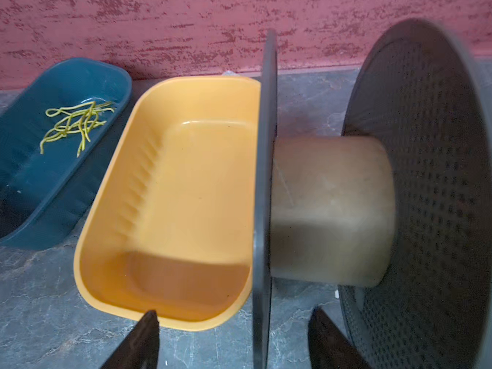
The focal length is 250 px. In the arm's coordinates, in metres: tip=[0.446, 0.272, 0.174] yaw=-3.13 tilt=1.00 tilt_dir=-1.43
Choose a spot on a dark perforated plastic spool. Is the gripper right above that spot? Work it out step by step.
Dark perforated plastic spool: at (332, 211)
Spot straight below the gripper: (261, 332)
Error right in the image ≈ 0.050 m
Error up in the image ≈ 0.045 m
Image right, in the arm's axes = (cos(yaw), sin(yaw)) = (cos(-3.13), sin(-3.13)) = (-1.000, -0.012)
Image up, in the arm's axes = (-sin(yaw), cos(yaw)) = (0.012, -1.000)
Move = error right · image right + error up · image up = 0.050 · (-1.000, -0.012) + 0.045 · (0.012, -1.000) = (-0.049, -0.046) m
Goal = tip + move = (0.446, 0.272) + (-0.049, -0.046) = (0.397, 0.226) m
Length of the move = √((-0.049)² + (-0.046)²) = 0.067 m
Lined up (within 0.02 m)? 0.067 ≥ 0.02, so no
